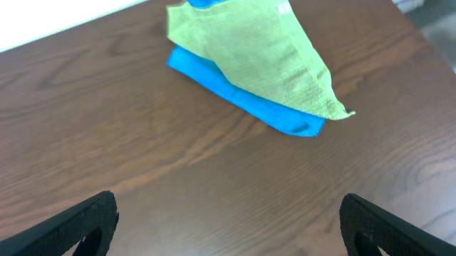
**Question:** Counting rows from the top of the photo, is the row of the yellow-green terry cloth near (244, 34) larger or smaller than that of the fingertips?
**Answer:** Smaller

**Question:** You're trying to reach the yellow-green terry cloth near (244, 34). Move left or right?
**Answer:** Right

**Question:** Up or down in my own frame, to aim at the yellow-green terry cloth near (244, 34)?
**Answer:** Up

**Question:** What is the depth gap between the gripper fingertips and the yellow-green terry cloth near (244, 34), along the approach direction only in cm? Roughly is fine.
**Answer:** About 38 cm

